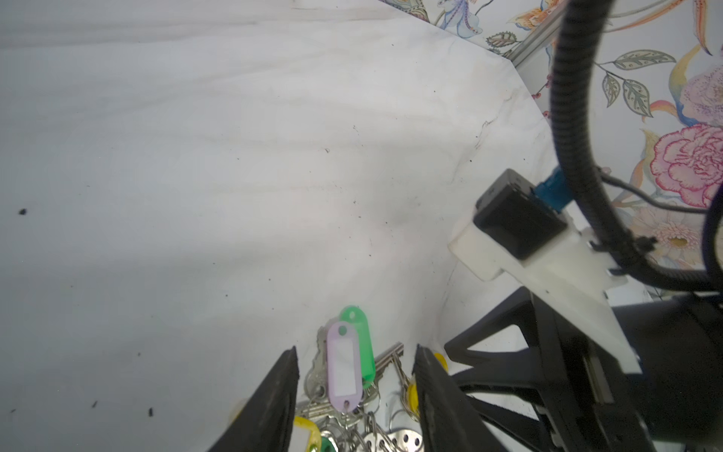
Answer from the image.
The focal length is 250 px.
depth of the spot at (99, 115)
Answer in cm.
I'd say 15.8 cm.
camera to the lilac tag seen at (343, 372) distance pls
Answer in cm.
I'd estimate 16.3 cm.
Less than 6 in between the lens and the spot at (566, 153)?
yes
